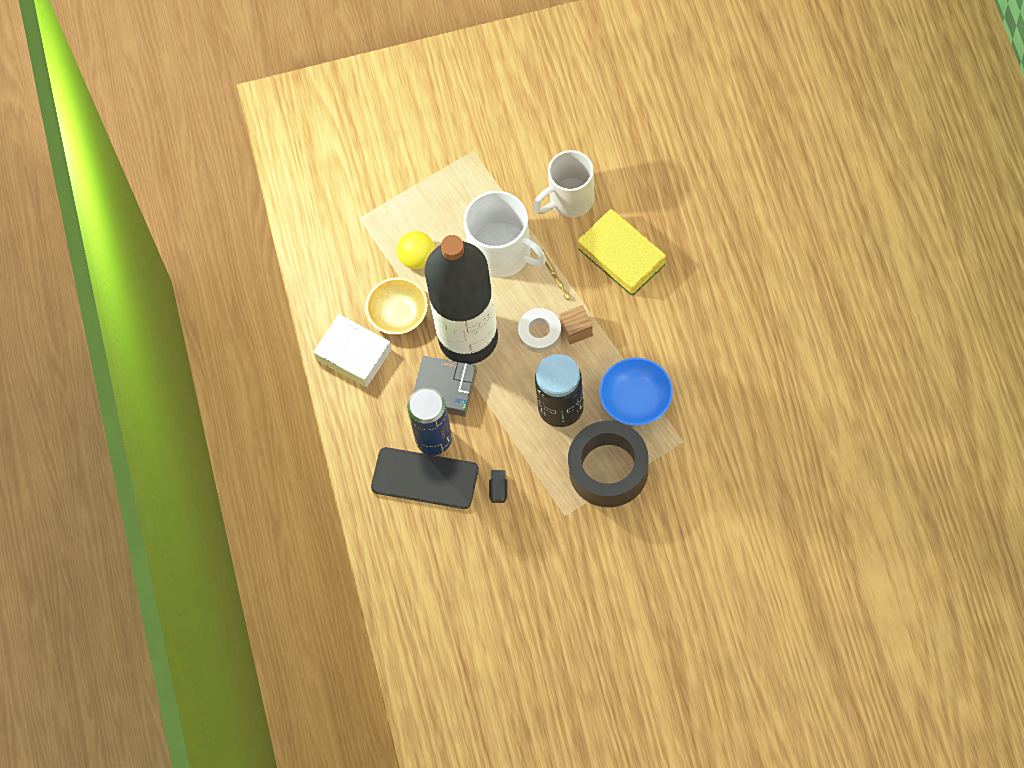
The plug at [498, 486] is how far from the camera?
1. 3.47 metres
2. 2.14 metres
1

Camera-to-sponge at [621, 252] range?
1. 3.58 metres
2. 1.49 metres
3. 2.31 metres
1

How far into the scene is the mug at [568, 185], counting from the camera?
1. 7.66 metres
2. 5.29 metres
3. 11.08 metres
4. 3.66 metres
4

Tell me the distance between the camera and pixel [626, 270].
1. 3.57 metres
2. 1.99 metres
1

Quick sanity check: pixel [482, 334] more than 7.3 metres out from the camera?
1. No
2. Yes
1

How far is it from the sponge at [621, 252] over to the plug at [498, 486]?
1. 0.23 metres
2. 0.40 metres
2

How much distance separates the camera from pixel [535, 198]?
1. 0.76 metres
2. 1.67 metres
3. 8.03 metres
4. 3.66 metres
4

